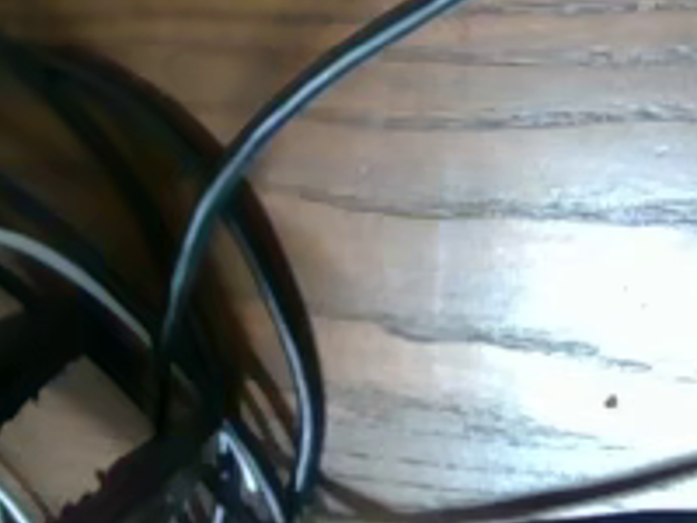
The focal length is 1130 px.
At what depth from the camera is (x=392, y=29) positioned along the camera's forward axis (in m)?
0.185

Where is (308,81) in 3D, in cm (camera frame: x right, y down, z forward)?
(-0.6, -3.1, 19.7)

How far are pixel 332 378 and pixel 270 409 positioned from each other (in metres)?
0.019

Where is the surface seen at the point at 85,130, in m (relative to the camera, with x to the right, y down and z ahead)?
(-0.051, -0.026, 0.232)

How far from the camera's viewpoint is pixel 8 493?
297mm

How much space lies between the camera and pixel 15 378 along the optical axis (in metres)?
0.243

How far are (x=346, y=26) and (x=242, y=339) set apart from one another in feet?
0.245

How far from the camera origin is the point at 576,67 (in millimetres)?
180

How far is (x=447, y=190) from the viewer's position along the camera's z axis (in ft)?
0.660

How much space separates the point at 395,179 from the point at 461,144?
0.051 feet

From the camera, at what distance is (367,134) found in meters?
0.204

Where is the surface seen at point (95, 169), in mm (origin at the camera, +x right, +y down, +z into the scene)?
(-51, -19, 239)

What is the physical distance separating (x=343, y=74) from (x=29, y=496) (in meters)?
0.154

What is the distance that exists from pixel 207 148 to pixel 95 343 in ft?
0.191

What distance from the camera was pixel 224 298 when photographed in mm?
237

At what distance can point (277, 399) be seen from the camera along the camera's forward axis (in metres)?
0.243

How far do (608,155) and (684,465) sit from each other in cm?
6.1

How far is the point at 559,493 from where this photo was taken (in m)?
0.219
